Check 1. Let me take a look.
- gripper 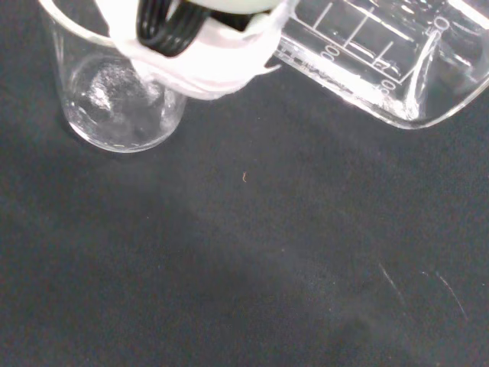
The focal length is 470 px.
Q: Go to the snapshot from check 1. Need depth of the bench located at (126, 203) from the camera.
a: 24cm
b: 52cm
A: a
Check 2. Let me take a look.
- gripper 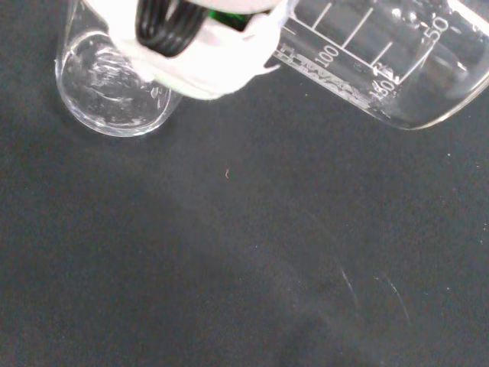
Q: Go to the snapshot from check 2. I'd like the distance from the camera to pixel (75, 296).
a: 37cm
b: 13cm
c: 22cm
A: c
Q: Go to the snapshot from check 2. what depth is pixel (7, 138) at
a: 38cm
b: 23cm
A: b
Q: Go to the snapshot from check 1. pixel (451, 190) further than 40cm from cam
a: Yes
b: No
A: b
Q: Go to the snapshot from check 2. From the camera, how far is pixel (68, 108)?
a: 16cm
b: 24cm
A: b
